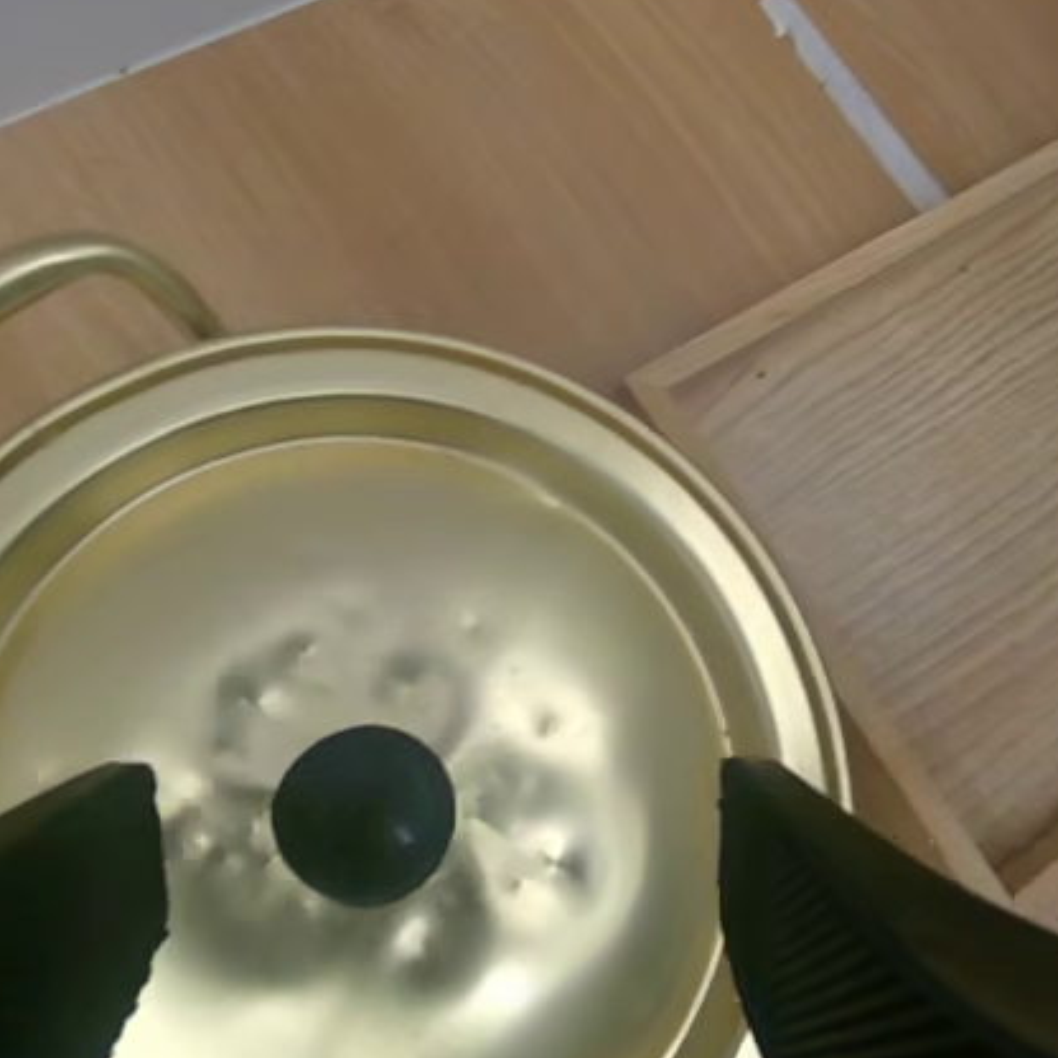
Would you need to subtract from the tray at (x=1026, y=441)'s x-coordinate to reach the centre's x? yes
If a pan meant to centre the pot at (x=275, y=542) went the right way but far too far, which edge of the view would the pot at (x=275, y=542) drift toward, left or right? right
